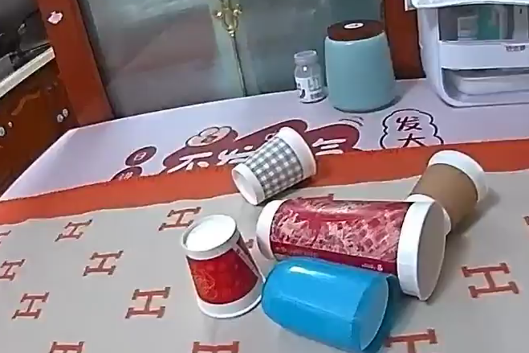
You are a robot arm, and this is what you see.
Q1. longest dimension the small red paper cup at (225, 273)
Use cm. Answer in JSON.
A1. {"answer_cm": 9.9}

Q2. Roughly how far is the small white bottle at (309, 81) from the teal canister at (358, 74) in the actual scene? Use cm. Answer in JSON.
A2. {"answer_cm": 11.6}

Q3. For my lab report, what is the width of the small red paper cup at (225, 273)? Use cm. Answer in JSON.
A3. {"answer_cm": 5.8}

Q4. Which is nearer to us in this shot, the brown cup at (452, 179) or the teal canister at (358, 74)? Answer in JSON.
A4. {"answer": "brown cup"}

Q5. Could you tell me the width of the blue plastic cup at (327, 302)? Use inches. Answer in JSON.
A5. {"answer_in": 2.5}

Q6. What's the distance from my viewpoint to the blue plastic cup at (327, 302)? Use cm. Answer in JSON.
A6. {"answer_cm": 38.9}

